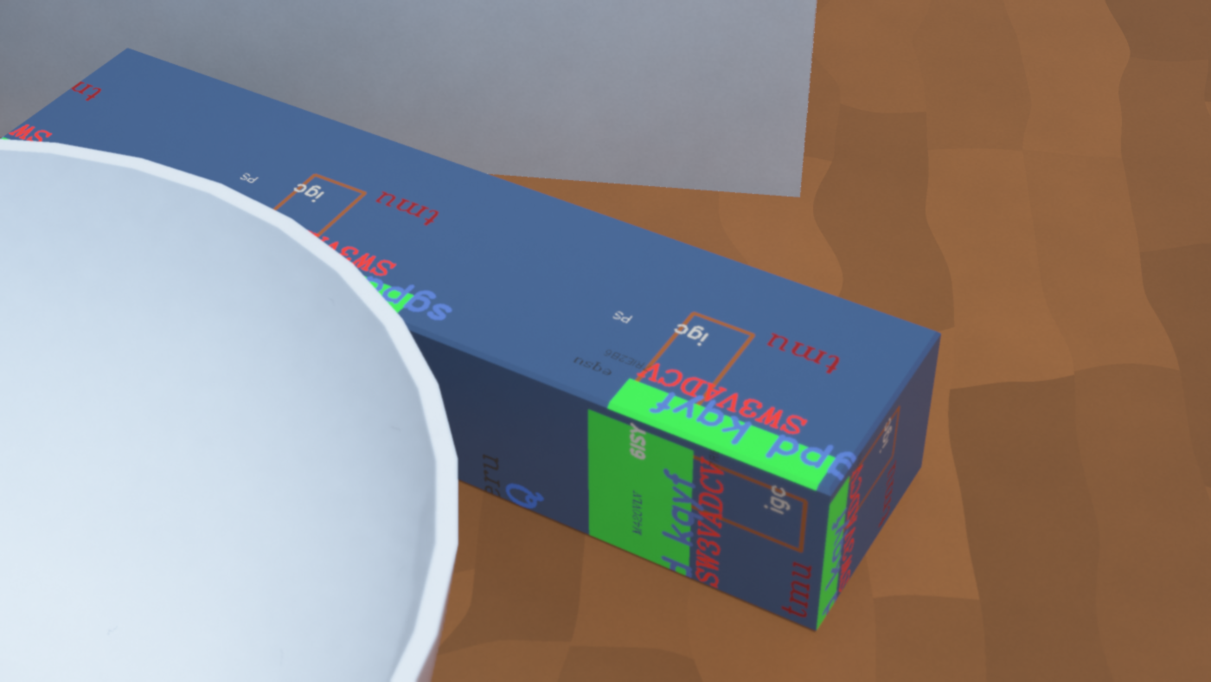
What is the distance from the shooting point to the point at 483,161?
0.458 m

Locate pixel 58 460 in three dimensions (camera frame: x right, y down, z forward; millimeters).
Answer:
(-100, 22, 354)

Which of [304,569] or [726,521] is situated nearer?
[304,569]

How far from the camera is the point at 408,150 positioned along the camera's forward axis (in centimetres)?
40.5

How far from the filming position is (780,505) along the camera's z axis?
1.109 ft

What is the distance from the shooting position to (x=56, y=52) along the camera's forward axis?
0.453 meters

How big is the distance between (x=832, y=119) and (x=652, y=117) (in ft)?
0.185

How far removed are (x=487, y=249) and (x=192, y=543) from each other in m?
0.082

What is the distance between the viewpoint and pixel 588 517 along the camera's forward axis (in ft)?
1.209

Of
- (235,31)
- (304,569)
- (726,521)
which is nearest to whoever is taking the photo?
(304,569)

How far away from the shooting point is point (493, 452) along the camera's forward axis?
0.372 m

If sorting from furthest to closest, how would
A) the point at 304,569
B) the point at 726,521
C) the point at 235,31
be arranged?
the point at 235,31
the point at 726,521
the point at 304,569

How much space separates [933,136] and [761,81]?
2.35 inches

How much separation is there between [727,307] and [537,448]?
0.045 m

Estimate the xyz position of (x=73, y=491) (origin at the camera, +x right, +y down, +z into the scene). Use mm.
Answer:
(-97, 27, 353)

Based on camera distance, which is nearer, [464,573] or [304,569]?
[304,569]

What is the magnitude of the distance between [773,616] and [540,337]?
0.067m

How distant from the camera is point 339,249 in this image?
1.246 feet

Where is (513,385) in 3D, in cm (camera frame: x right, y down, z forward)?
(-1.7, 0.8, 35.7)

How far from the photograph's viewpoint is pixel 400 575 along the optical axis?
0.976 feet

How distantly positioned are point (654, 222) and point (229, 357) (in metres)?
0.136

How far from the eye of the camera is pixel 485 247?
0.380 meters

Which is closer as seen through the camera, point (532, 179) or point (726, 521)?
point (726, 521)
